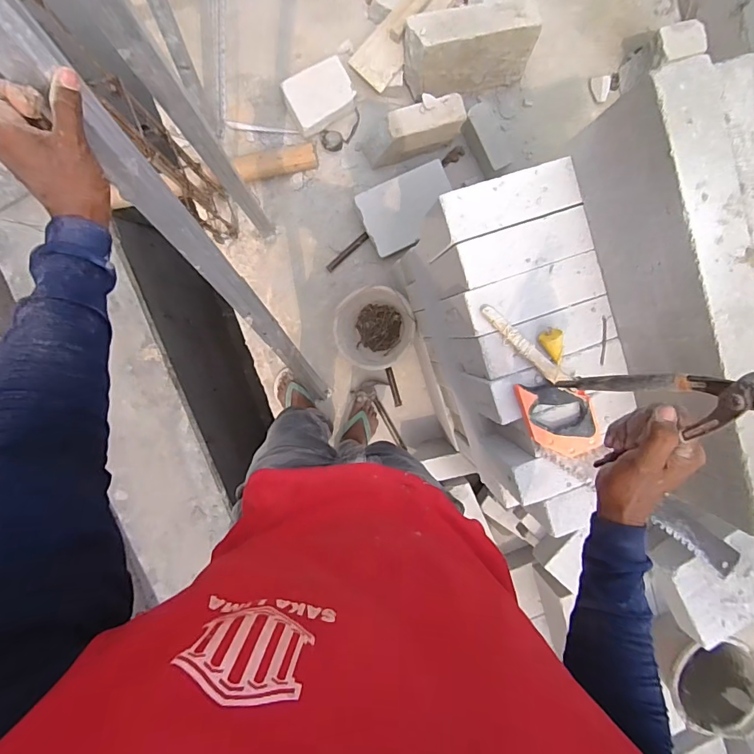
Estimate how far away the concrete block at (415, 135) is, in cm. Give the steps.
Opposite edges: (363, 152), (465, 107)
Actual size ≈ 32.9 cm
Size in the image = √((465 − 363)² + (152 − 107)²) = 111 px
Focal length ≈ 440 px
Distance = focal length × actual size ÷ size in the image = 440 × 32.9 ÷ 111 = 130.4 cm
